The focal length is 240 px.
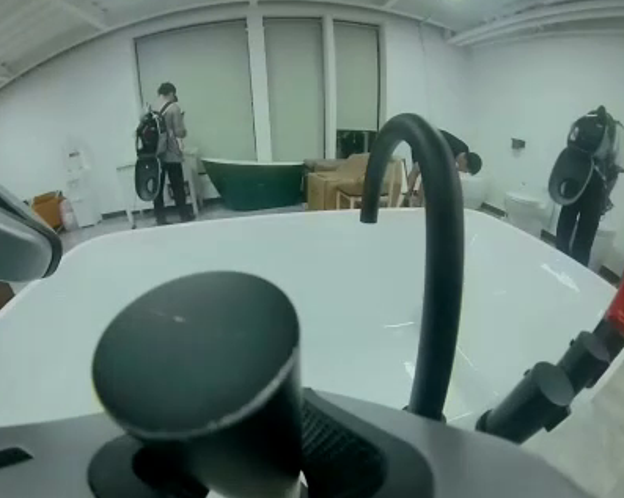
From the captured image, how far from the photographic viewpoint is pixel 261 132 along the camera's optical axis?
3148 millimetres

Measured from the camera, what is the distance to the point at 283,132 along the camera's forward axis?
10.706 feet

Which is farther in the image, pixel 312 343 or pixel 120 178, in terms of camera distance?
pixel 120 178

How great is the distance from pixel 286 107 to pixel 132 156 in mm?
2350

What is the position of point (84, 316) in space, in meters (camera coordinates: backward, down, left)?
(-0.480, 0.188, 0.659)

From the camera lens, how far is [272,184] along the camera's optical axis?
285.5 centimetres

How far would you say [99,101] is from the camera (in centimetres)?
231.3

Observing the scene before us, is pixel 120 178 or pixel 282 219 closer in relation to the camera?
pixel 282 219

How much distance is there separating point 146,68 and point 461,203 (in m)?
4.107

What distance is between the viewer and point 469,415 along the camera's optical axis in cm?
57.6

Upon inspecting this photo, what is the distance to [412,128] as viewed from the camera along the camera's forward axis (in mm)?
174

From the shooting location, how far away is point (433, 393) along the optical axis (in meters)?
0.140

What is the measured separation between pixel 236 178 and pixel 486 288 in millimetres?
2619

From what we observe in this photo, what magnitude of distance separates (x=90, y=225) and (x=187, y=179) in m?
1.878

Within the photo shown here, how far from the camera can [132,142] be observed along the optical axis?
2.710 m

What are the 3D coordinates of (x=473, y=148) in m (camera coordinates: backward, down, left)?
(-3.445, -1.623, -2.621)

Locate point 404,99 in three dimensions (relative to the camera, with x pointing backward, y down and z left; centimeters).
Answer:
(-324.8, -221.3, -142.7)

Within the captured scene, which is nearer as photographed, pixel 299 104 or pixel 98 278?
pixel 98 278

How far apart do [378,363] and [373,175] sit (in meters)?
0.720

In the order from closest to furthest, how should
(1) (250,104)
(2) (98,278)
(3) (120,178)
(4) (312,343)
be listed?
(2) (98,278), (4) (312,343), (3) (120,178), (1) (250,104)

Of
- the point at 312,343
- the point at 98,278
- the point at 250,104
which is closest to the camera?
the point at 98,278

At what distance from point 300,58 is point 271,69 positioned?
0.440m

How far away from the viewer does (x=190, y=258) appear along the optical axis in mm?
699
